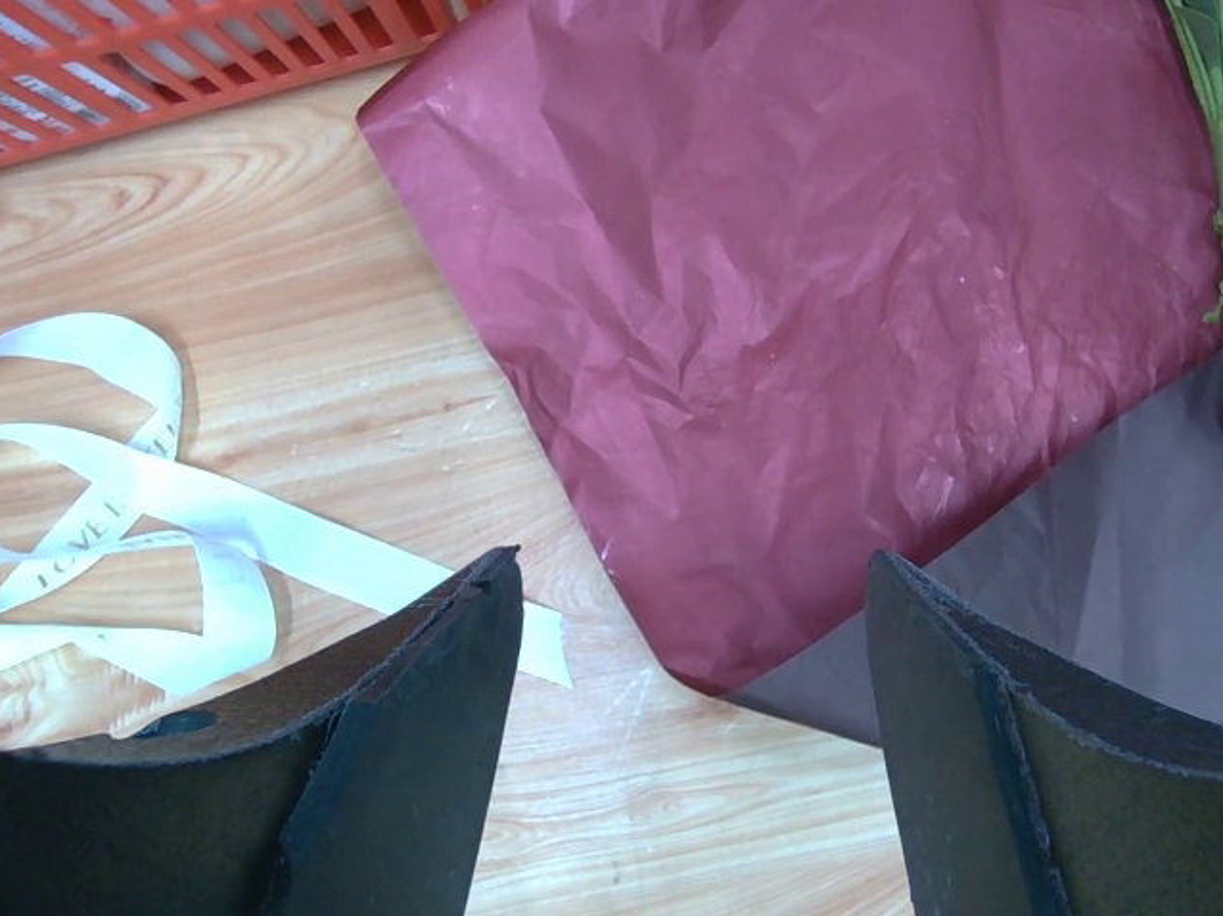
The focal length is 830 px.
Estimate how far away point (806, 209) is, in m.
0.330
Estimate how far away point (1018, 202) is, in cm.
33.0
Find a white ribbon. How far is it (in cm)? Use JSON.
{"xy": [240, 527], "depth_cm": 33.1}
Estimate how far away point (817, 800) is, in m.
0.312
